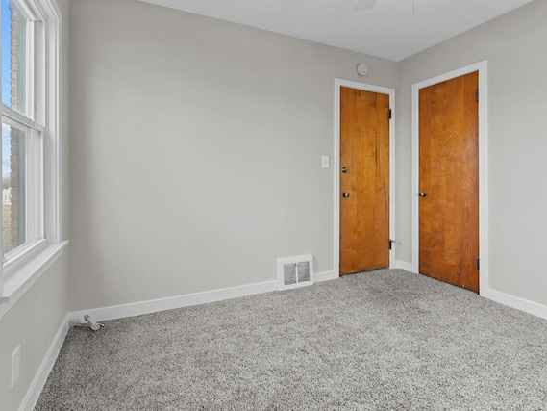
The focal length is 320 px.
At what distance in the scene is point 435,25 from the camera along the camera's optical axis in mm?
2913

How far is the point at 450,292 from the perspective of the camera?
3.01 meters

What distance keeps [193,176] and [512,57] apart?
284 cm

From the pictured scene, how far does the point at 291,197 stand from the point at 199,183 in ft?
3.07

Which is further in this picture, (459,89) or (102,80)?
(459,89)

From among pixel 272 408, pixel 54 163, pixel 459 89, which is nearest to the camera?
pixel 272 408

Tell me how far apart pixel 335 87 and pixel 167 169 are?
6.36ft

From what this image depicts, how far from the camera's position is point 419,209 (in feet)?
11.7

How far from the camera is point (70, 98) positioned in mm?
2295

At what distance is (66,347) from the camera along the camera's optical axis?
78.5 inches

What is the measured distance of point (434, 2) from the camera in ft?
8.34

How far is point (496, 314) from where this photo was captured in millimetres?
2524

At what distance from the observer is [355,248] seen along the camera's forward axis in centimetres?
358

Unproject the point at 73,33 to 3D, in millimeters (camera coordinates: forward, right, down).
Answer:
(2287, -1434, -1233)

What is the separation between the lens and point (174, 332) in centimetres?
222

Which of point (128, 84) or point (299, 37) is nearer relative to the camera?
point (128, 84)

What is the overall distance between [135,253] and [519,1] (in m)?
3.61

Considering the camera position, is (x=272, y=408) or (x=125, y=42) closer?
(x=272, y=408)

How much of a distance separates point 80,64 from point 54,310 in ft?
5.58

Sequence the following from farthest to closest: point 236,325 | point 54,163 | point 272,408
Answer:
point 236,325
point 54,163
point 272,408

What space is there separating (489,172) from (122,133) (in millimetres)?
3133

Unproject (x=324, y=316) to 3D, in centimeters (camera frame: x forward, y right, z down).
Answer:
(248, 40, 86)

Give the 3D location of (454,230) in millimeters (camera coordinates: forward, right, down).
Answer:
(3187, 1801, 250)
